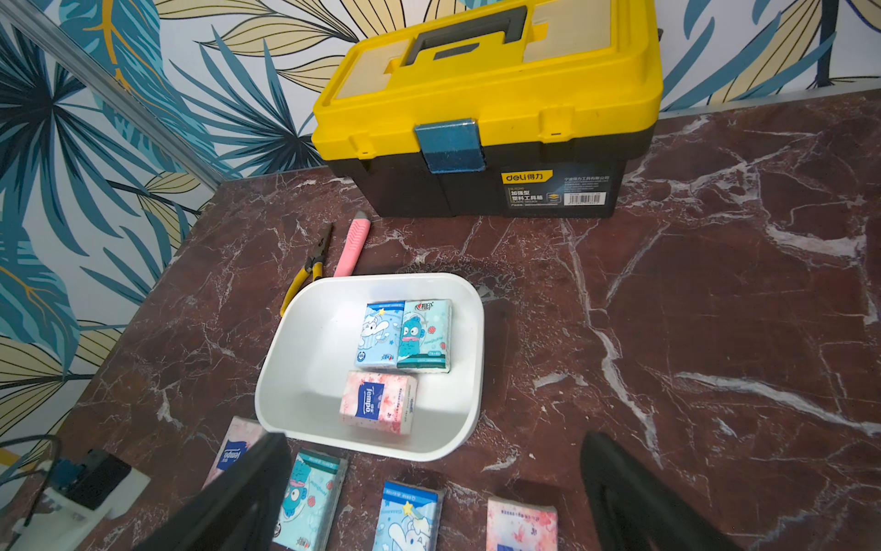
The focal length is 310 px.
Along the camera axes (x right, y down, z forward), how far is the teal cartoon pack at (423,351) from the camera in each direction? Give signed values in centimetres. -1.0, 7.9, 33.0
